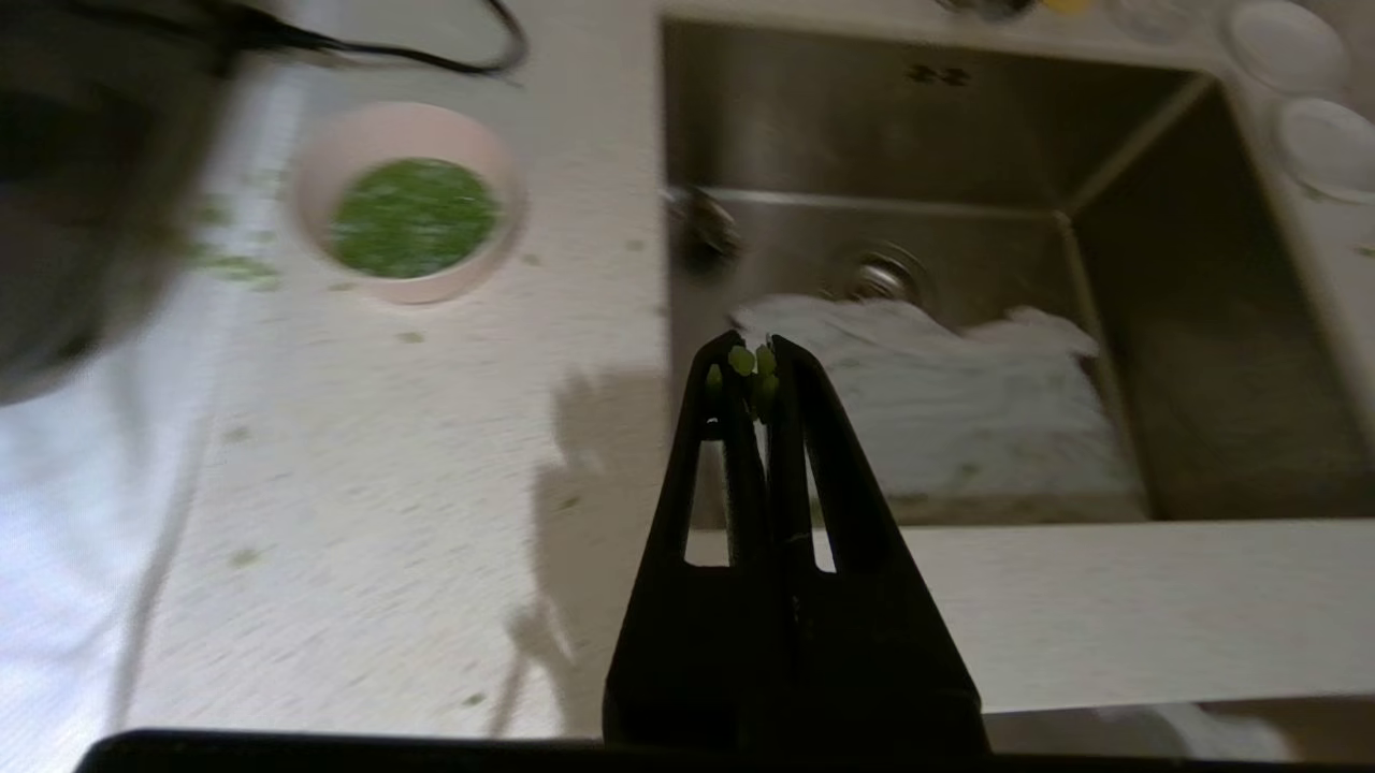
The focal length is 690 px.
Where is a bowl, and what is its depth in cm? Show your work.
Pixel: (384, 132)
Opposite edges: (316, 133), (501, 260)
Apparent span = √((501 - 316)² + (260 - 133)²) = 224 px
Physical span ≈ 12.5 cm
Depth = focal length × physical span / apparent span = 690 × 12.5 / 224 = 38.5 cm
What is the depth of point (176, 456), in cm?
36.4
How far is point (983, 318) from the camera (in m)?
0.740
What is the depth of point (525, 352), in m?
0.412
